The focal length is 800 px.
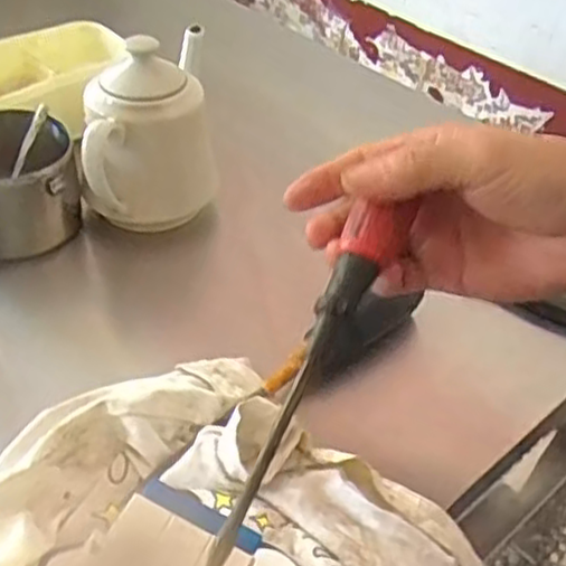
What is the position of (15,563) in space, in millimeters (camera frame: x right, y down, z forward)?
(-112, 117, 337)

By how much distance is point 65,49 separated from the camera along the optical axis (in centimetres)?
68.2

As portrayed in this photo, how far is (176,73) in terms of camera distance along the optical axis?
541mm

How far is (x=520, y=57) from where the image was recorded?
1344mm

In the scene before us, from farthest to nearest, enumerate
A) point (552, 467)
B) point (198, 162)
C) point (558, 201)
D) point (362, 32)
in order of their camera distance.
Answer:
point (362, 32), point (552, 467), point (198, 162), point (558, 201)

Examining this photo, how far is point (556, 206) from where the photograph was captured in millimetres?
349

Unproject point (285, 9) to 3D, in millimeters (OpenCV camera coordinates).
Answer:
(6, -576, 1686)

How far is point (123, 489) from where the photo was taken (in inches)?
15.89

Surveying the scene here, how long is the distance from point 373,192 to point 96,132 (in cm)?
21.3

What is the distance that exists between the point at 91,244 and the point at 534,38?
3.185 ft

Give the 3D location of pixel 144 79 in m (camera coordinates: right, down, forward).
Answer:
(-0.090, -0.133, 0.523)

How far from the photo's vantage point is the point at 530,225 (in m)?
0.355

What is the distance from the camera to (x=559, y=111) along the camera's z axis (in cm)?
126.4

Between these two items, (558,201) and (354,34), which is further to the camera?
(354,34)

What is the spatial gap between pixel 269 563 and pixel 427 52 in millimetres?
1244

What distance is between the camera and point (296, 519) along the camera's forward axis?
378 millimetres

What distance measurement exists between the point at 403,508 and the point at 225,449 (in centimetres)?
9.8

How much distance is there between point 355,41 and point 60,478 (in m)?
1.334

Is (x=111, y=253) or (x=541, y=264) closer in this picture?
(x=541, y=264)

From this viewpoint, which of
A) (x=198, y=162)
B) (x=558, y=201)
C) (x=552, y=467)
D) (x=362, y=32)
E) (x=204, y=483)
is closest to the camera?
(x=558, y=201)

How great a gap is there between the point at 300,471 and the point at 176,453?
6.7 centimetres

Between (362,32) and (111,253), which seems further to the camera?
(362,32)

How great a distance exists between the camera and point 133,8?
1007mm
